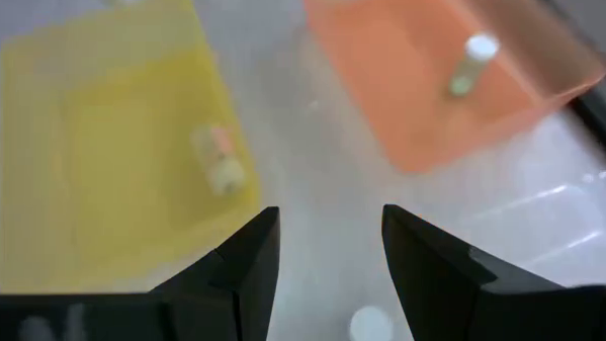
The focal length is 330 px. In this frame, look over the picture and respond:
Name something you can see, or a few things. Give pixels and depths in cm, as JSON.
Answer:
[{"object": "white bottle cap", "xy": [369, 329], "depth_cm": 19.6}]

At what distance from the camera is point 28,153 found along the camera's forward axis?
0.292 m

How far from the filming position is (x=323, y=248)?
28.0 centimetres

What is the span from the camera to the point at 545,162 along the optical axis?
0.965 ft

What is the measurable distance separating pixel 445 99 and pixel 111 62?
1.193ft

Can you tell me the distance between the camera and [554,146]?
0.300 m

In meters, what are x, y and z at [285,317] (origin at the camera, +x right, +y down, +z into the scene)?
(-0.013, 0.115, 0.259)

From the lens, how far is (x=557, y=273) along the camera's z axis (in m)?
0.257

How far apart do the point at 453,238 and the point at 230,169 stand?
256mm

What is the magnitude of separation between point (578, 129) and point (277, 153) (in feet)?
0.945

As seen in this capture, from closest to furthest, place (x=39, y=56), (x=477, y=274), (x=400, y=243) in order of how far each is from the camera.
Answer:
(x=477, y=274) → (x=400, y=243) → (x=39, y=56)

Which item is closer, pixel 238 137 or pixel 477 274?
pixel 477 274

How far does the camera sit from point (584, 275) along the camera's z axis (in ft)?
0.837

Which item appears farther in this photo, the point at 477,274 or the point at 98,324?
the point at 477,274

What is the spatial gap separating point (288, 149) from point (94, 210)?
193 mm

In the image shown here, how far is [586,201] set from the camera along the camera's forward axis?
0.277m

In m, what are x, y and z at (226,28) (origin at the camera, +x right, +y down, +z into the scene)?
(-0.095, -0.175, 0.403)

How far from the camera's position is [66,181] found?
32.4 centimetres
